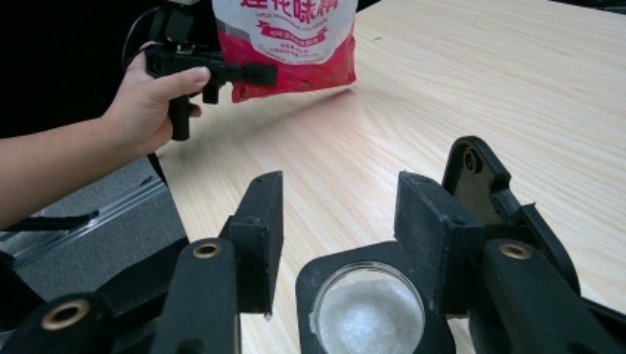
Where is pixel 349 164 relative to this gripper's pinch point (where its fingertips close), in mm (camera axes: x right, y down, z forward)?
(31, -23, 233)

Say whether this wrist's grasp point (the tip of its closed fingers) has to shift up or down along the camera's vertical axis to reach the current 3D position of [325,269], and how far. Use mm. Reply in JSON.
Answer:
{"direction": "down", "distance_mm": 44}

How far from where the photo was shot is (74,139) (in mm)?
322

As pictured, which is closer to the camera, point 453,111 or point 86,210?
point 453,111

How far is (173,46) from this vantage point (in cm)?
33.2

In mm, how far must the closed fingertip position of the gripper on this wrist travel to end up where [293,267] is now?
186

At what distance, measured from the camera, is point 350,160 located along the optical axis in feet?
1.146

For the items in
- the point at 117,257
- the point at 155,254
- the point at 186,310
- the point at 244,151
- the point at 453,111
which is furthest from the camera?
the point at 117,257

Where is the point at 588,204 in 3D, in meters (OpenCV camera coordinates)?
(0.226, 0.022, 0.259)

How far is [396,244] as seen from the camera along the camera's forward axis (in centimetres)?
18.4

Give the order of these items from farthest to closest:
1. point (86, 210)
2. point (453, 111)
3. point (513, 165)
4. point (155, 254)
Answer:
point (86, 210), point (155, 254), point (453, 111), point (513, 165)

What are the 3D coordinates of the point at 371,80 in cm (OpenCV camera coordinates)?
(8.1, -13.3, 43.7)

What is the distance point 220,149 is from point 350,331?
30.7cm

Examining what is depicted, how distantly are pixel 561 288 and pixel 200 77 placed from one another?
13.23 inches

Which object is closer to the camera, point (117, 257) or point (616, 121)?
point (616, 121)

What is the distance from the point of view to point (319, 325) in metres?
0.168

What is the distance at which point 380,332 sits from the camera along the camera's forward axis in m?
0.160

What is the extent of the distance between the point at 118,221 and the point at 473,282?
4.748 feet

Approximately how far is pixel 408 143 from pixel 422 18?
11.34 inches

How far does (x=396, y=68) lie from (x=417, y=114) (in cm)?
10.4

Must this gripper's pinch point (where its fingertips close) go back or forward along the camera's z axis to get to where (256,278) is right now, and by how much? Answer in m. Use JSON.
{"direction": "back", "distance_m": 0.036}

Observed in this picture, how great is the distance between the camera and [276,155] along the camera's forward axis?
1.250 feet

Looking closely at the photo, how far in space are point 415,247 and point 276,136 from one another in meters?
0.330

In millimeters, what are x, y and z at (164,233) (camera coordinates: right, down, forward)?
(-543, 207, 1178)

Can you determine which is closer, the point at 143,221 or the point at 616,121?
the point at 616,121

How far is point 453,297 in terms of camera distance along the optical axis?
0.249 feet

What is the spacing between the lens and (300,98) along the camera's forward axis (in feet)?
1.466
